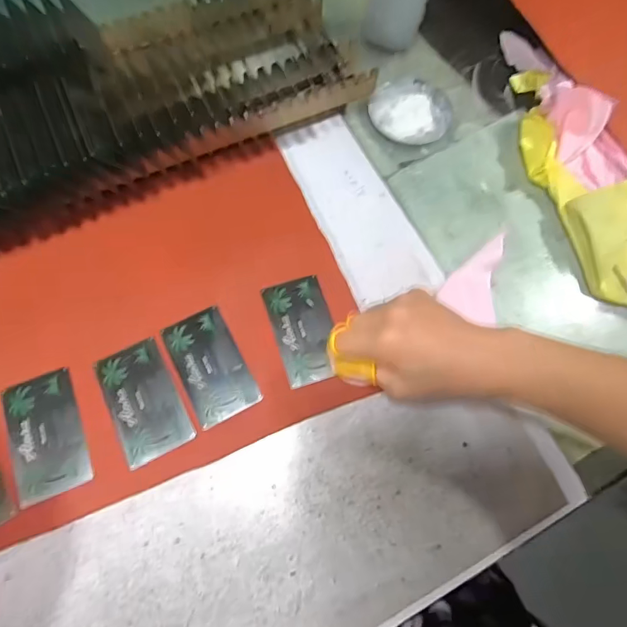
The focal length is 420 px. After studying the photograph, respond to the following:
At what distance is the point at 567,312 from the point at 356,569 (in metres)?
0.275

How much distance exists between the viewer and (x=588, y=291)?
0.374m

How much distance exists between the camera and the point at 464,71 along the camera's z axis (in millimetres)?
464

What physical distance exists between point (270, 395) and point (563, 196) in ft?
1.080

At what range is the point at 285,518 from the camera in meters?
0.298

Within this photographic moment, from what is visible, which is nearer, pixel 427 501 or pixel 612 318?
pixel 427 501

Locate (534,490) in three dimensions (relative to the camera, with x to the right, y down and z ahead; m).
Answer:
(0.163, 0.130, 0.310)

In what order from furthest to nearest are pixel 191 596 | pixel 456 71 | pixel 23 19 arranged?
pixel 456 71, pixel 23 19, pixel 191 596

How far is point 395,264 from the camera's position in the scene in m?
0.375

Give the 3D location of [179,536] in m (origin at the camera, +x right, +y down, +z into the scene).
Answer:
(-0.093, 0.155, 0.292)

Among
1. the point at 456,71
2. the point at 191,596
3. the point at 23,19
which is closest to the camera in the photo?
the point at 191,596

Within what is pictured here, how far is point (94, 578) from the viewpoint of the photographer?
0.281 metres

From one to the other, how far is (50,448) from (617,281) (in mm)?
473

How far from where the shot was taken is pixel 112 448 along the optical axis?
30.1 cm

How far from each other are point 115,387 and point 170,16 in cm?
35.6

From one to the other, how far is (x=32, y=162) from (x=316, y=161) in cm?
23.2

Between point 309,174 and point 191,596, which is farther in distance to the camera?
point 309,174

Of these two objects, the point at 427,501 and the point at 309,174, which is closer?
the point at 427,501

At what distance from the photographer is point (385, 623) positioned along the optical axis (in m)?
0.280

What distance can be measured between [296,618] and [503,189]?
0.401 metres

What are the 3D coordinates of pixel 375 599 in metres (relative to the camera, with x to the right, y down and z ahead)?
(0.042, 0.193, 0.283)

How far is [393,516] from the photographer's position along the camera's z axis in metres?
0.301

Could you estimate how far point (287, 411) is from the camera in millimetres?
319
